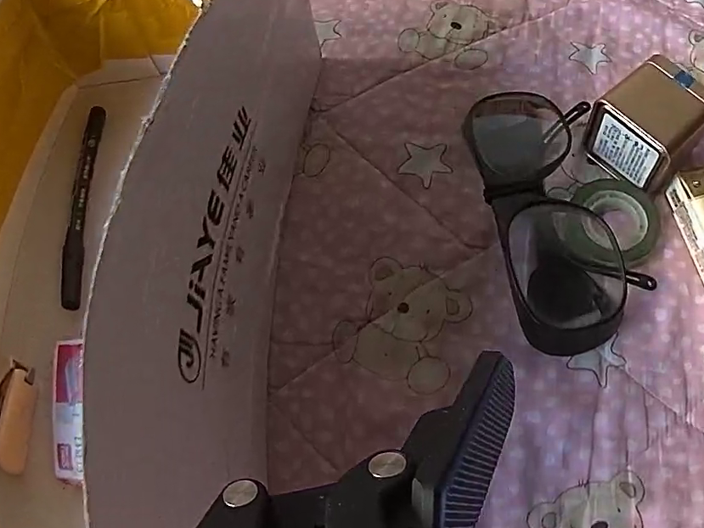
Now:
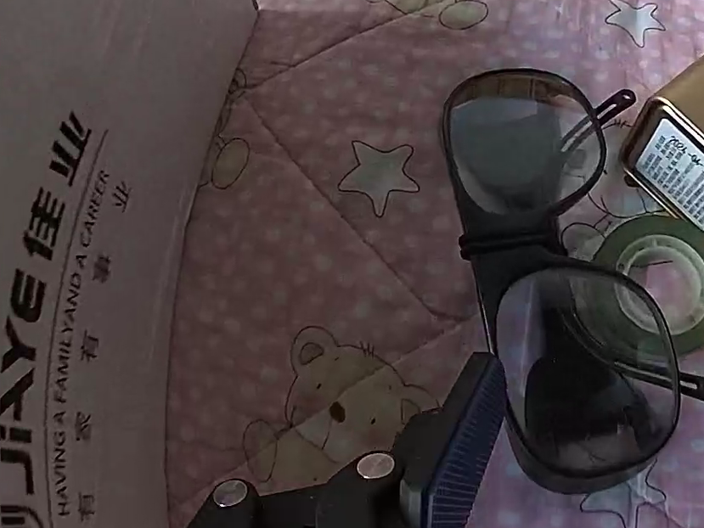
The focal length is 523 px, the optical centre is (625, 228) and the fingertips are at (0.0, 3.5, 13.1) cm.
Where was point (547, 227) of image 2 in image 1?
[536, 182]
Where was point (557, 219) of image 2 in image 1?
[543, 180]
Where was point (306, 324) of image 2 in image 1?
[379, 256]
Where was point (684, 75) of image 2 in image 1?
[617, 86]
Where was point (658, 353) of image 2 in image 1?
[612, 259]
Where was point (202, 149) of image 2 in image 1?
[294, 151]
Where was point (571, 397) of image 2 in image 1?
[557, 281]
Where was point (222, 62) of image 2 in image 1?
[306, 95]
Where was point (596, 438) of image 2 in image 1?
[574, 313]
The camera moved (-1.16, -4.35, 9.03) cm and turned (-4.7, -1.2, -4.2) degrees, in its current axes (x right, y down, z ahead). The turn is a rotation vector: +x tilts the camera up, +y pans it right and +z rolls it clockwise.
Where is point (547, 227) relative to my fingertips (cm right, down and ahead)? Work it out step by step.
Match in image 1: (536, 182)
Lens distortion: small
Without the rotation = (536, 182) rotated by (4.7, 1.2, 4.2) degrees = (552, 133)
Parallax in y = 133 − 227 = -94 px
Pixels from centre = 133 − 228 = -95 px
Depth = (focal length × move down − pixels from centre × move ahead) / parallax = (523 × (-4.35) − (-95) × 9.03) / (-94) = (-2275.05 − (-857.85)) / (-94) = -1417.2 / (-94) = 15.1 cm
Right of the camera = (x − centre x) × depth / focal length = (547 − 625) × 15.1 / 523 = -2.3 cm
Down from the camera = (y − centre y) × depth / focal length = (227 − 228) × 15.1 / 523 = 0.0 cm
Offset = (right, down, depth) − fingertips = (-2.3, 0.0, 15.1) − (0.0, 3.5, 13.1) = (-2.3, -3.5, 2.0) cm
Is that point where the fingertips would close? no
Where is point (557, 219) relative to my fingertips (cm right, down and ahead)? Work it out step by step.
Match in image 1: (543, 180)
Lens distortion: small
Without the rotation = (543, 180) rotated by (4.7, 1.2, 4.2) degrees = (559, 131)
Parallax in y = 131 − 219 = -88 px
Pixels from centre = 131 − 228 = -97 px
Depth = (focal length × move down − pixels from centre × move ahead) / parallax = (523 × (-4.35) − (-97) × 9.03) / (-88) = (-2275.05 − (-875.91)) / (-88) = -1399.14 / (-88) = 15.9 cm
Right of the camera = (x − centre x) × depth / focal length = (557 − 625) × 15.9 / 523 = -2.1 cm
Down from the camera = (y − centre y) × depth / focal length = (219 − 228) × 15.9 / 523 = -0.3 cm
Offset = (right, down, depth) − fingertips = (-2.1, -0.3, 15.9) − (0.0, 3.5, 13.1) = (-2.1, -3.8, 2.8) cm
Is that point where the fingertips would close? no
